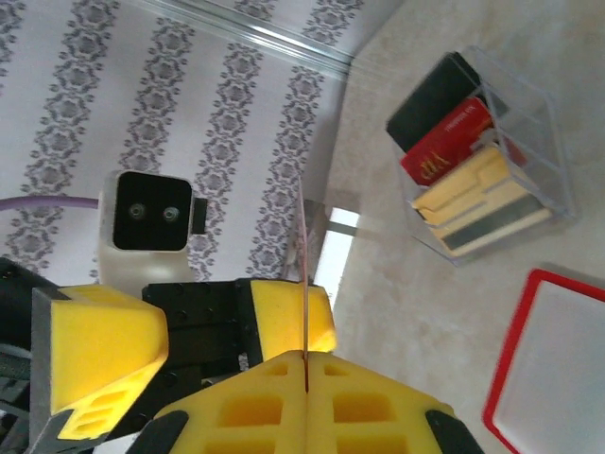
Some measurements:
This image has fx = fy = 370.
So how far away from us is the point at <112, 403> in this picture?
That's 12.1 cm.
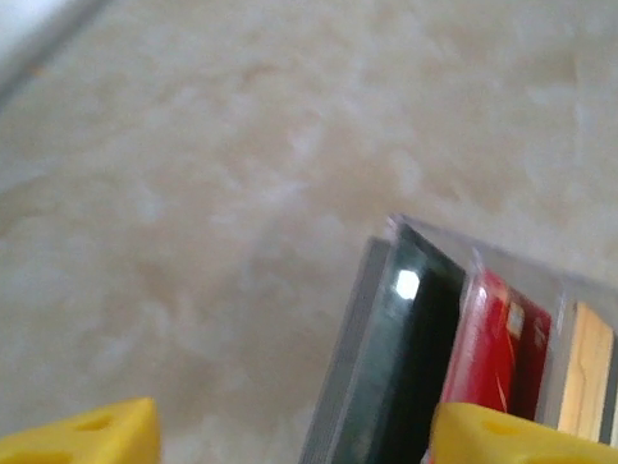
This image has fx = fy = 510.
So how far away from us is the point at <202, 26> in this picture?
That's 31.0 cm.
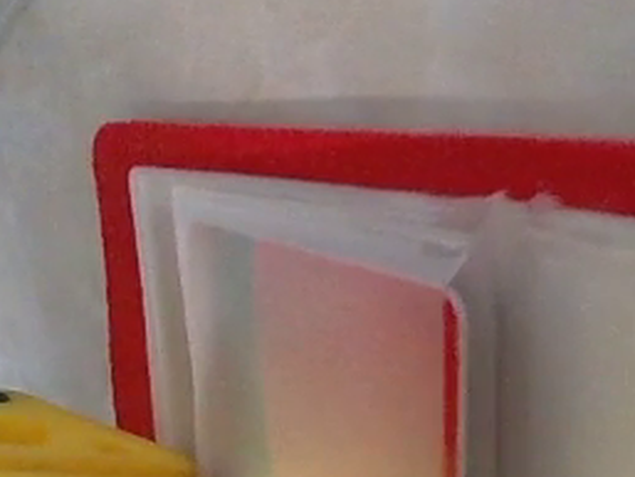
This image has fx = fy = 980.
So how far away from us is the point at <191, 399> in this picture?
That's 13.5 cm.
